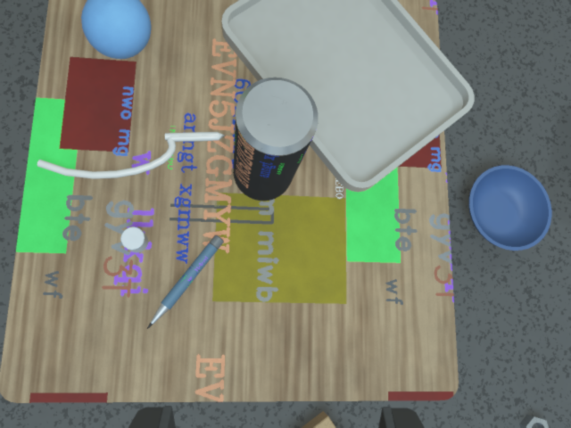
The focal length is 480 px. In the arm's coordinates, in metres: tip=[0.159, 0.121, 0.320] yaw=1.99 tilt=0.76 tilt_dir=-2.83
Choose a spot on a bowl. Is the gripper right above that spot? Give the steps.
Bowl: pixel (509, 208)
Where the gripper would land if it went straight down: (241, 343)
Error right in the image: about 0.247 m
Error up in the image: about 0.123 m
Image right, in the arm's axes = (cos(yaw), sin(yaw)) = (cos(1.99), sin(1.99)) = (-0.407, 0.913)
Image up, in the arm's axes = (-sin(yaw), cos(yaw)) = (-0.913, -0.407)
Move = error right * image right + error up * image up = 0.247 * (-0.407, 0.913) + 0.123 * (-0.913, -0.407) = (-0.213, 0.175) m
Goal = tip + move = (0.159, 0.121) + (-0.213, 0.175) = (-0.054, 0.296) m
Length of the move = sqrt((-0.213)^2 + 0.175^2) = 0.276 m
Lined up (within 0.02 m)? 0.276 >= 0.02, so no
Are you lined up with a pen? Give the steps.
Pen: pixel (187, 277)
Where the gripper would land if it went straight down: (241, 343)
Error right in the image: about -0.046 m
Error up in the image: about 0.052 m
Image right, in the arm's axes = (cos(yaw), sin(yaw)) = (cos(1.99), sin(1.99)) = (-0.407, 0.913)
Image up, in the arm's axes = (-sin(yaw), cos(yaw)) = (-0.913, -0.407)
Move = error right * image right + error up * image up = -0.046 * (-0.407, 0.913) + 0.052 * (-0.913, -0.407) = (-0.029, -0.063) m
Goal = tip + move = (0.159, 0.121) + (-0.029, -0.063) = (0.130, 0.058) m
Length of the move = sqrt((-0.029)^2 + (-0.063)^2) = 0.069 m
Lined up (within 0.02 m)? 0.069 >= 0.02, so no
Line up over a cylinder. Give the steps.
Cylinder: pixel (135, 240)
Where the gripper would land if it went straight down: (241, 343)
Error right in the image: about -0.088 m
Error up in the image: about 0.081 m
Image right, in the arm's axes = (cos(yaw), sin(yaw)) = (cos(1.99), sin(1.99)) = (-0.407, 0.913)
Image up, in the arm's axes = (-sin(yaw), cos(yaw)) = (-0.913, -0.407)
Move = error right * image right + error up * image up = -0.088 * (-0.407, 0.913) + 0.081 * (-0.913, -0.407) = (-0.038, -0.113) m
Goal = tip + move = (0.159, 0.121) + (-0.038, -0.113) = (0.121, 0.008) m
Length of the move = sqrt((-0.038)^2 + (-0.113)^2) = 0.119 m
Lined up already (within 0.02 m)? 0.119 >= 0.02, so no
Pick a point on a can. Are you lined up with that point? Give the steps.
Can: pixel (271, 135)
Where the gripper would land if it went straight down: (241, 343)
Error right in the image: about 0.011 m
Error up in the image: about 0.132 m
Image right, in the arm's axes = (cos(yaw), sin(yaw)) = (cos(1.99), sin(1.99)) = (-0.407, 0.913)
Image up, in the arm's axes = (-sin(yaw), cos(yaw)) = (-0.913, -0.407)
Move = error right * image right + error up * image up = 0.011 * (-0.407, 0.913) + 0.132 * (-0.913, -0.407) = (-0.125, -0.044) m
Goal = tip + move = (0.159, 0.121) + (-0.125, -0.044) = (0.034, 0.077) m
Length of the move = sqrt((-0.125)^2 + (-0.044)^2) = 0.133 m
Lined up (within 0.02 m)? 0.133 >= 0.02, so no
